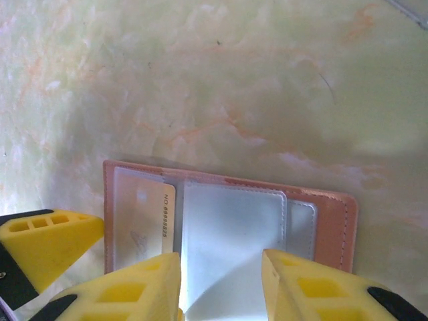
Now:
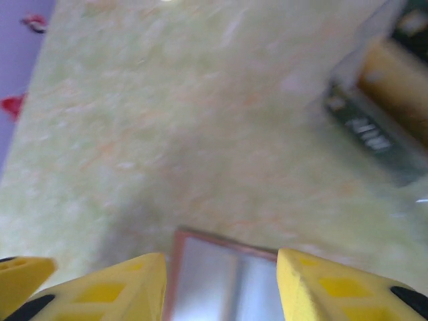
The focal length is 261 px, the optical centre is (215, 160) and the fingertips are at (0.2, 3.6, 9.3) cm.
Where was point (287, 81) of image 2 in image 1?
out of view
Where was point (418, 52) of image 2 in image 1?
out of view
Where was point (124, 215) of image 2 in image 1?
[59, 151]
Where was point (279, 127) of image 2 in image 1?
out of view
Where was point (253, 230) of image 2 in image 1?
[198, 142]
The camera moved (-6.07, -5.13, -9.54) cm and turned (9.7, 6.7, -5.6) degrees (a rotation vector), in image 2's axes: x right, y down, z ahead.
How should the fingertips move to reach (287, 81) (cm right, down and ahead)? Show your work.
Match in image 1: out of view, so can't triangulate
Depth by eye ≈ 24.7 cm
Right of the camera = (x − centre x) × depth / focal length = (287 − 215) × 24.7 / 261 = 6.8 cm
Down from the camera = (y − centre y) × depth / focal length = (81 − 160) × 24.7 / 261 = -7.5 cm
From the fingertips = (right, down, depth) − fingertips = (6.8, -7.5, 24.7) − (0.2, 3.6, 9.3) = (6.6, -11.1, 15.4) cm
Would the fingertips close on that exact spot? no
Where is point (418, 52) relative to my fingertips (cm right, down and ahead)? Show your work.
Match in image 1: out of view, so can't triangulate
Depth by eye ≈ 14.5 cm
Right of the camera ≈ 11.4 cm
Down from the camera ≈ -6.1 cm
From the fingertips = (right, down, depth) − fingertips = (11.4, -6.1, 14.5) − (0.2, 3.6, 9.3) = (11.2, -9.7, 5.2) cm
Would the fingertips close on that exact spot? no
